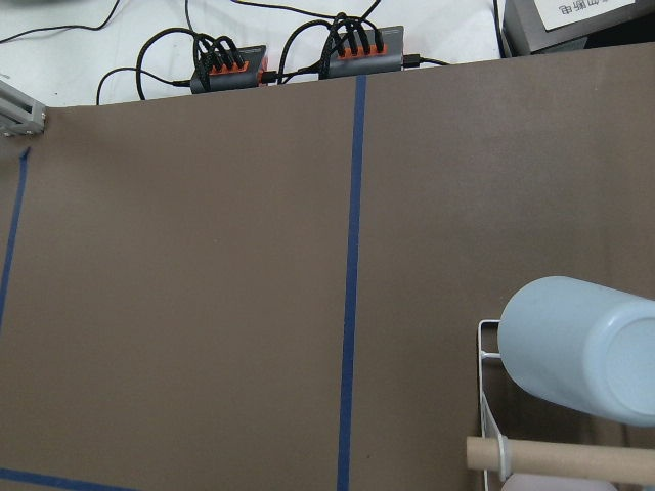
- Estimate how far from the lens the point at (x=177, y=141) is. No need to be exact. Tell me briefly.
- Depth: 50 centimeters.
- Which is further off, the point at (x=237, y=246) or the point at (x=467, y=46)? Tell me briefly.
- The point at (x=467, y=46) is the more distant one.
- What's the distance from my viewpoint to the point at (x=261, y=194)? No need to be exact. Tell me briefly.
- The point at (x=261, y=194) sits about 46 centimeters away.
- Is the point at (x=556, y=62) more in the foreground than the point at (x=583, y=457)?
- no
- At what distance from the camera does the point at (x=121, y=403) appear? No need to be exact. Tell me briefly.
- It's roughly 46 centimeters from the lens.
